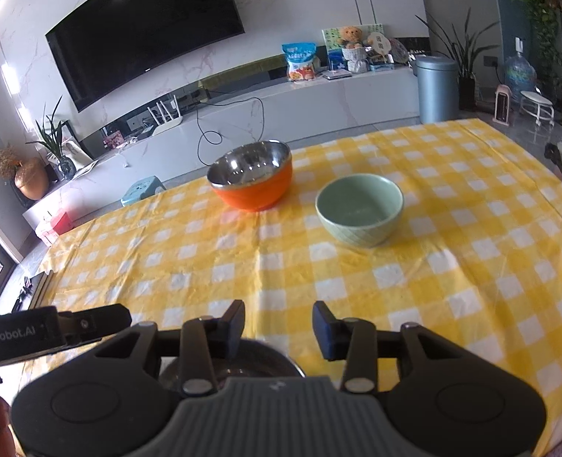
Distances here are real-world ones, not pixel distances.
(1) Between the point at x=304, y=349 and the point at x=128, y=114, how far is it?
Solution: Best guess: 190.1 cm.
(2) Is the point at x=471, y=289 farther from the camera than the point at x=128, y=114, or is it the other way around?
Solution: The point at x=128, y=114 is farther.
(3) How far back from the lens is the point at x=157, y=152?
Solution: Roughly 147.9 cm.
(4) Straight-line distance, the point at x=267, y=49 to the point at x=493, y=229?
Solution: They're about 158.2 cm apart.
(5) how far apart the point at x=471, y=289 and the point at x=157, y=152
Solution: I'd say 164.2 cm.
